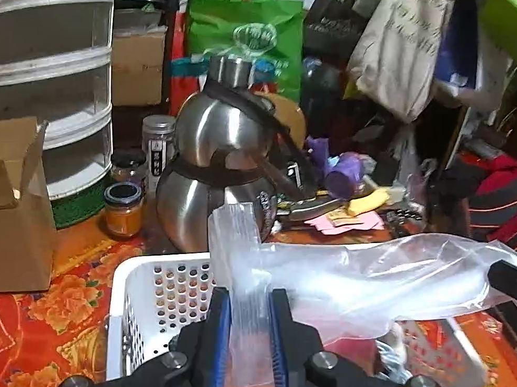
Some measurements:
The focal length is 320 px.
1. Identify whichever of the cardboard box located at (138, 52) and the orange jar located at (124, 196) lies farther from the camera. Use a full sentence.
Checking the cardboard box located at (138, 52) against the orange jar located at (124, 196), the farther from the camera turns out to be the cardboard box.
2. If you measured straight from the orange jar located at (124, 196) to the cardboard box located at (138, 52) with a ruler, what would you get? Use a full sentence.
Measured point to point, the orange jar located at (124, 196) and the cardboard box located at (138, 52) are 0.512 m apart.
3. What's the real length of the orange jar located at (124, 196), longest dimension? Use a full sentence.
The estimated length of the orange jar located at (124, 196) is 0.086 m.
